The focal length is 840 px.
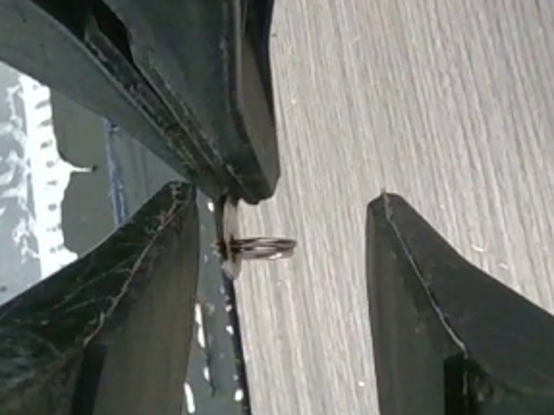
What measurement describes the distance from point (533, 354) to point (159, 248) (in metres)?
0.05

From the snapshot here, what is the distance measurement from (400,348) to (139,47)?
50 mm

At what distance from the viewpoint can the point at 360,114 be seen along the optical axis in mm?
326

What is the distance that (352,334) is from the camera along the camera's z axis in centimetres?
33.1

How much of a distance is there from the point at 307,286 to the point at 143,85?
23.2 cm

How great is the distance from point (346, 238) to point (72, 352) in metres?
0.26

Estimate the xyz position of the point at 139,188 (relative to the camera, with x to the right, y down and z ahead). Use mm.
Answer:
(-65, -10, 402)

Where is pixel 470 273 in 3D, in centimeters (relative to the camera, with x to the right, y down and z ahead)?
(2.4, 0.8, 10.4)

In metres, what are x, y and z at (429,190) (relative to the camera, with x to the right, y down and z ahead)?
(0.056, -0.007, 0.308)

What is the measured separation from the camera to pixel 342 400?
335mm

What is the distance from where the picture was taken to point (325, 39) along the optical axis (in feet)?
1.10

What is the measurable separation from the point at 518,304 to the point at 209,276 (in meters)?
0.29

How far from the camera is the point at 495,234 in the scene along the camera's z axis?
0.959 ft

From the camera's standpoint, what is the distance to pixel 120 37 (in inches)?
4.31

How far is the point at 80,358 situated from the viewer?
7.7 cm

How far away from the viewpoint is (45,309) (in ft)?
0.30

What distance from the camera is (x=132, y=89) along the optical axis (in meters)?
0.12

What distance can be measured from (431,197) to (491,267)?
0.110 feet
